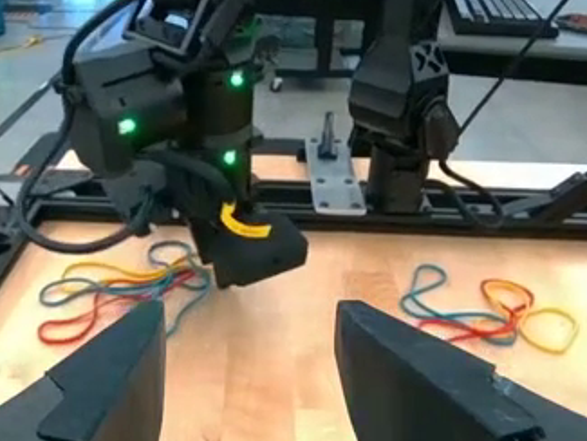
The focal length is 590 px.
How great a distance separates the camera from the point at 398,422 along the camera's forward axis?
0.275 feet

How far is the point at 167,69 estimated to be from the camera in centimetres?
35.8

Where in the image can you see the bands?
[114, 288]

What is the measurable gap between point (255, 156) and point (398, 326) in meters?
0.652

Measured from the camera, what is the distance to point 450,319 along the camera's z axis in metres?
0.493

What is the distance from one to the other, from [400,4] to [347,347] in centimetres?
46.4

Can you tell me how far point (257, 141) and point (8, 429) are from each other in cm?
38.3

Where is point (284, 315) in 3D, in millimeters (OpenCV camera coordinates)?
(-9, 77, 478)

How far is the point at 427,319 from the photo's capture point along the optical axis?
491mm

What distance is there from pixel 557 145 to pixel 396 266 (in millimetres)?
2720

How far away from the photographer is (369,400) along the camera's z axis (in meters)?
0.093

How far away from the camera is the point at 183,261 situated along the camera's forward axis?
0.533 m

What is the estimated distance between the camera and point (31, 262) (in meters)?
0.511

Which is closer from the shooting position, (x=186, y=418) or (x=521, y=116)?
(x=186, y=418)

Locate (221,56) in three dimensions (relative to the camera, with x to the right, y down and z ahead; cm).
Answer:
(-4.7, -10.4, 37.4)

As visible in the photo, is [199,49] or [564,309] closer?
[199,49]

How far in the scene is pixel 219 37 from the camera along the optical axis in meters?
0.350

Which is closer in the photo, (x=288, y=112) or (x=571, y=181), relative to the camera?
(x=571, y=181)
